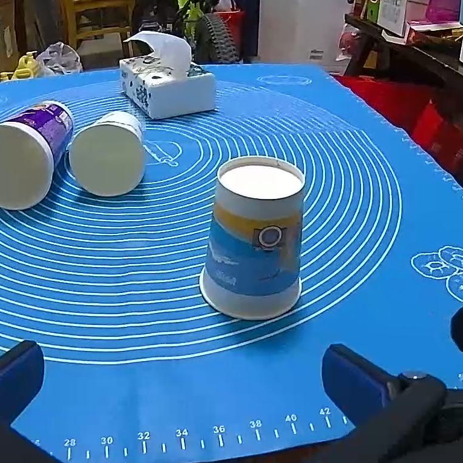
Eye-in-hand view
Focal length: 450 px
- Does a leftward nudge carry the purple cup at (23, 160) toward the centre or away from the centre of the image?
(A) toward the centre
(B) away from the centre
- (B) away from the centre
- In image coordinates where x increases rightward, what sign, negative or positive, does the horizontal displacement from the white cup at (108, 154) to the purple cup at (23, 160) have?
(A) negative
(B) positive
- (A) negative
